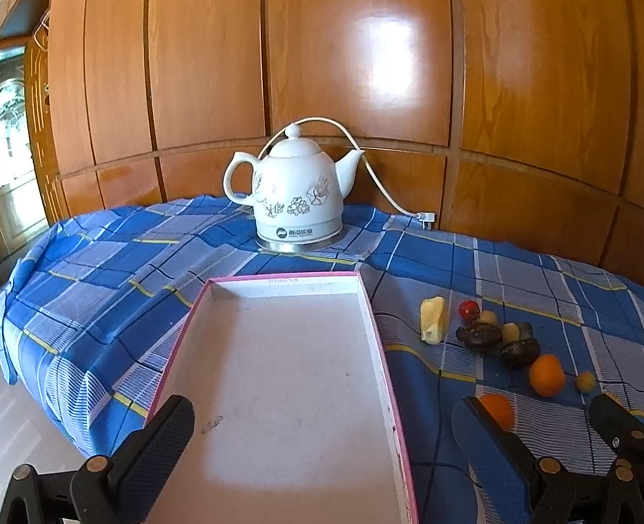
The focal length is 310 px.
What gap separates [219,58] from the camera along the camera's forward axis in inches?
22.92

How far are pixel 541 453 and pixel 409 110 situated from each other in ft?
1.83

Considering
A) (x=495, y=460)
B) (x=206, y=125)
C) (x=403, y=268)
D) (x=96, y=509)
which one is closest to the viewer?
(x=96, y=509)

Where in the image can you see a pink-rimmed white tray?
(299,400)

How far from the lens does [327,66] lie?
52.8 cm

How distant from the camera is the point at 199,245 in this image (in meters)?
0.50

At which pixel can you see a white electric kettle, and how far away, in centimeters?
[296, 196], 44.9 centimeters

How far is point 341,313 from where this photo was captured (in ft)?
1.11

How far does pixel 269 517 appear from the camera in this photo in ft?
0.48

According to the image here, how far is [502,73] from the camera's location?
1.354ft

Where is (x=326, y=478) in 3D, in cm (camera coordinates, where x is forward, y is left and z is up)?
(17.5, -0.3, -14.6)

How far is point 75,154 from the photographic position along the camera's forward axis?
890mm

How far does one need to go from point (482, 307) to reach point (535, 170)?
1.082 ft

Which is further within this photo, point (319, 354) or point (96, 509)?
point (319, 354)

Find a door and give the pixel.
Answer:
[2,155]

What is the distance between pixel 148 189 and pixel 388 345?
2.859 feet

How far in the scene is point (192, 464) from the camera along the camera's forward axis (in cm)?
18.0

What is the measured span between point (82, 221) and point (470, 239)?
3.217 feet

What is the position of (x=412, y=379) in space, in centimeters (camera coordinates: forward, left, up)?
(23.9, -7.7, -9.7)

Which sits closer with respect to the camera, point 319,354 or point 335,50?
point 319,354
